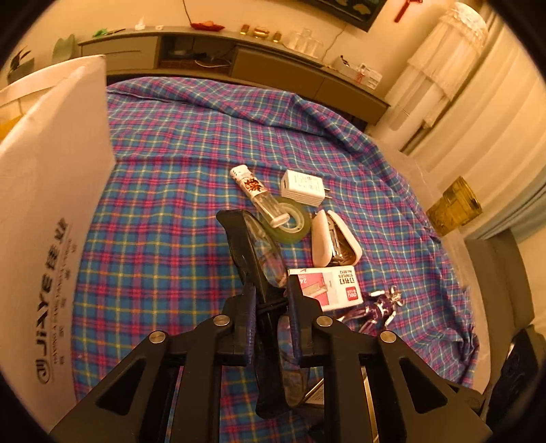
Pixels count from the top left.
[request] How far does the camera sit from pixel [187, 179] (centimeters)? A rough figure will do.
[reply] Roughly 19 cm.
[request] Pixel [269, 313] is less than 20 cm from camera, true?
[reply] yes
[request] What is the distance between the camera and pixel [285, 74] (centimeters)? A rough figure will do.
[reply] Estimated at 105 cm.
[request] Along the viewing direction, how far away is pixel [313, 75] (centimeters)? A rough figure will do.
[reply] Its depth is about 105 cm.
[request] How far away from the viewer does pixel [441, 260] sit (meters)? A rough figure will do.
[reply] Approximately 0.24 m.
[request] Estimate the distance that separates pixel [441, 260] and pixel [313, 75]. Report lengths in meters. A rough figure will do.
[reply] Close to 1.28 m.
